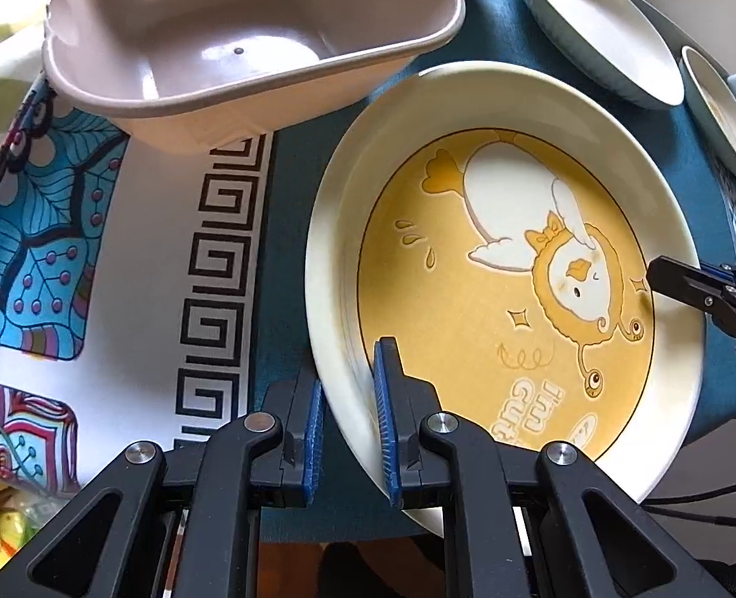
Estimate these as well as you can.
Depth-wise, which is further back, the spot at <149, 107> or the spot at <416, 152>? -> spot at <416, 152>
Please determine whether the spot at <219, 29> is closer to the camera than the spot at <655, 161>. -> Yes
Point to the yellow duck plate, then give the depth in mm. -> <505, 279>, 150mm
